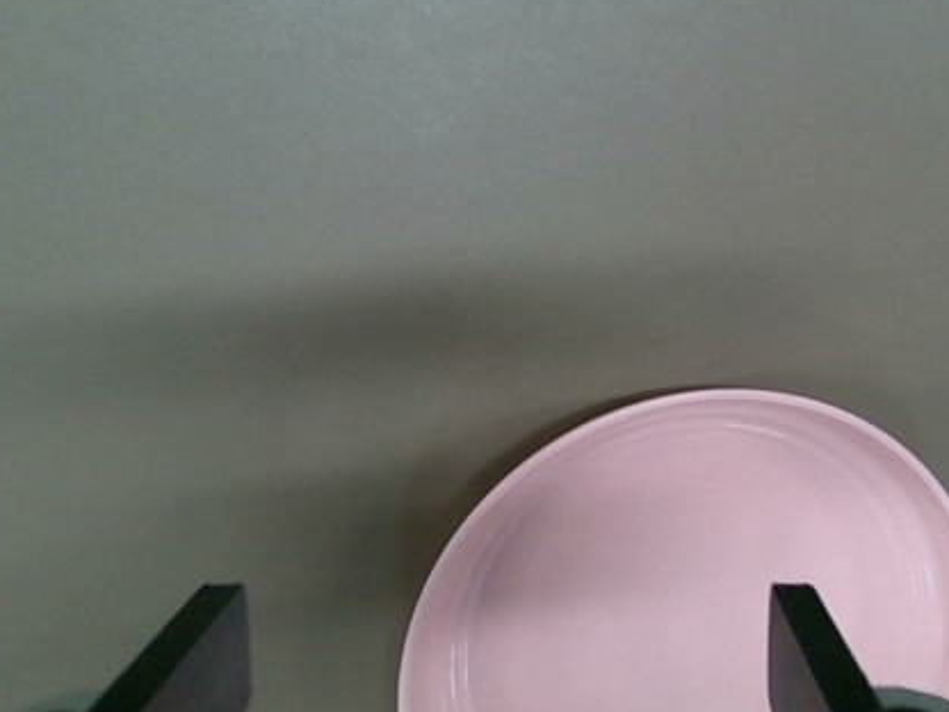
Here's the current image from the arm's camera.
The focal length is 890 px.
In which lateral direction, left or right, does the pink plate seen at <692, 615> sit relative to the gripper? right
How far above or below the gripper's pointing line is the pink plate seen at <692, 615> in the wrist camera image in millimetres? down 69
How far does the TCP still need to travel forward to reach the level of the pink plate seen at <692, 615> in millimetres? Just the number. 135
